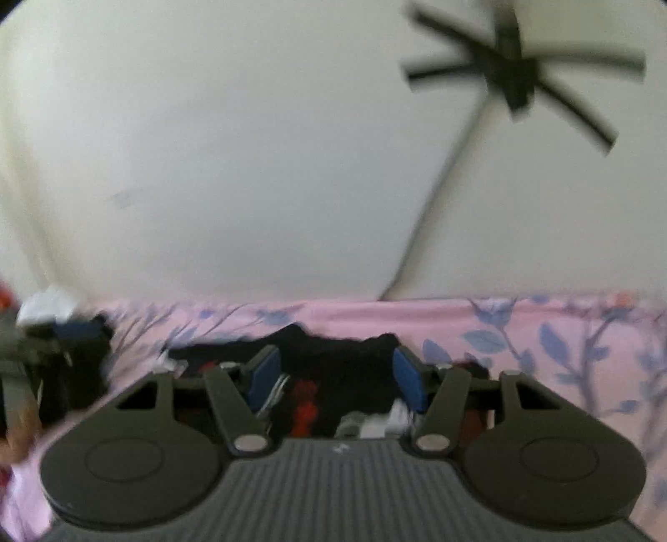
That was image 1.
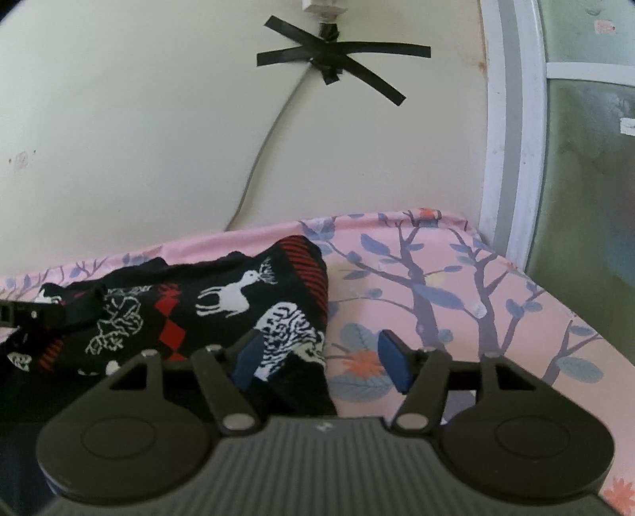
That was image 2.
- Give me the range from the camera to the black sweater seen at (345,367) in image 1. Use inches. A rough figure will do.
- 11 in.
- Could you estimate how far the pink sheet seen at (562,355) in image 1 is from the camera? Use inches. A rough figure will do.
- 9 in.
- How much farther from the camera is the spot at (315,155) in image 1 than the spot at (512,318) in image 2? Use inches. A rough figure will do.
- 2 in.
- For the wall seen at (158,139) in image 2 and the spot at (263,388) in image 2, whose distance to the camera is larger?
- The wall seen at (158,139) in image 2.
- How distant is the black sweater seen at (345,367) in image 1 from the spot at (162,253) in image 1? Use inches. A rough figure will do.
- 12 in.
